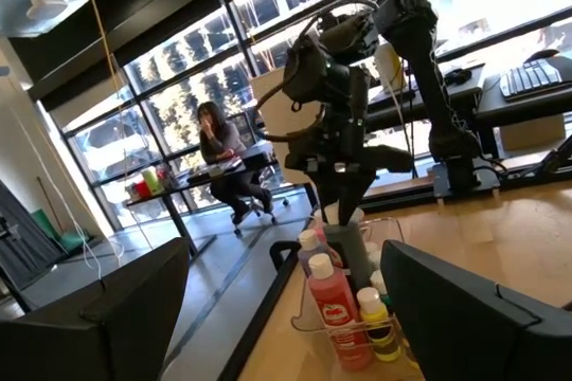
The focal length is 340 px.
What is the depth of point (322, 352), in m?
0.52
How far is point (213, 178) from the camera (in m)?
2.42
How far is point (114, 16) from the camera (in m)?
3.61
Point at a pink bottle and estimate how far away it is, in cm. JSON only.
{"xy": [327, 284], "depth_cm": 43.2}
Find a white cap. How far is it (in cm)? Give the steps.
Location: (368, 294)
Edges: (365, 288), (373, 312)
Size in the image = √((373 - 365)² + (312 - 288)²) = 25 px
Physical size ≈ 3.1 cm
Depth = focal length · physical size / size in the image = 340 · 3.1 / 25 = 42.2 cm
